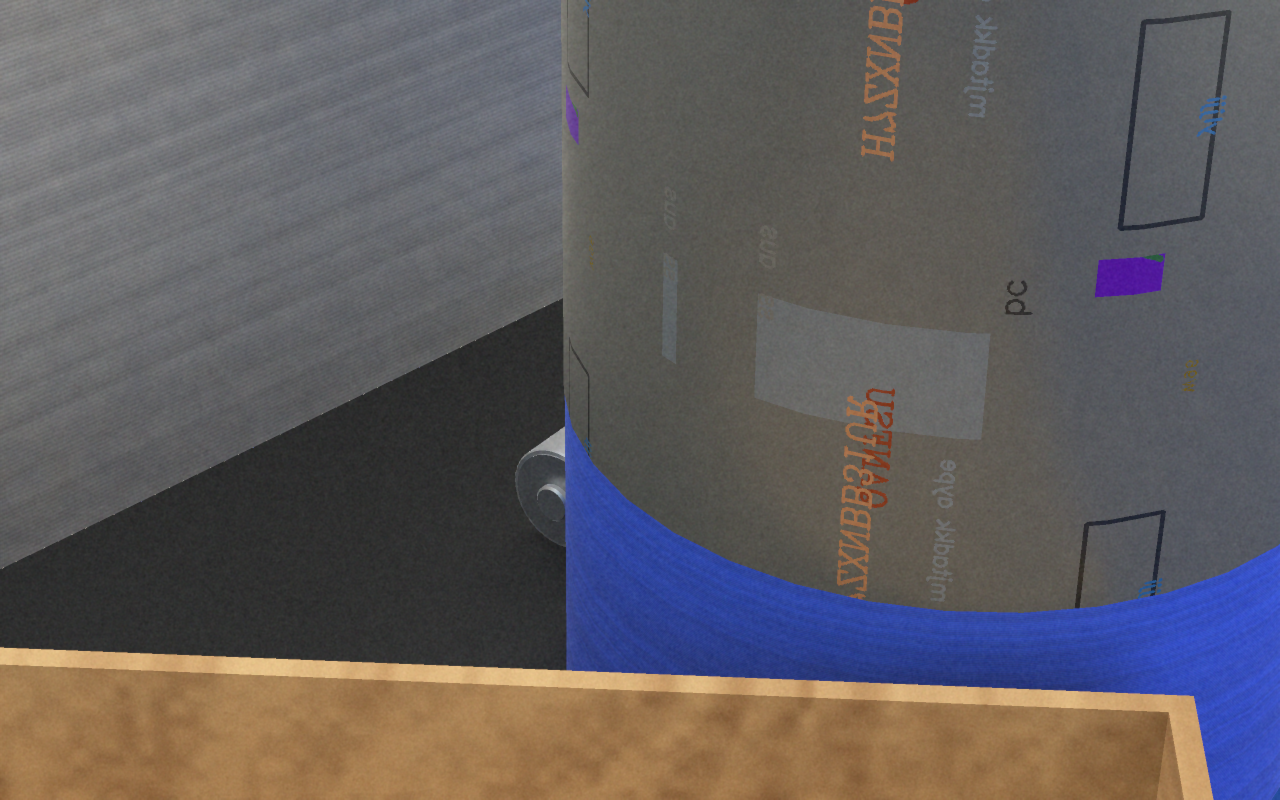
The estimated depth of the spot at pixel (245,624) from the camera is 33.7 cm.
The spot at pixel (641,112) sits 26.4 cm from the camera.
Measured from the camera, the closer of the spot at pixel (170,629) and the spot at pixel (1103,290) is the spot at pixel (1103,290).
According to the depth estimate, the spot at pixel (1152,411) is 26.2 cm from the camera.
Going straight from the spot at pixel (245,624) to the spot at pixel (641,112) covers 10.4 cm.
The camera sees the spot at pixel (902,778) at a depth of 27.2 cm.
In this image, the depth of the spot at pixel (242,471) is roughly 36.6 cm.
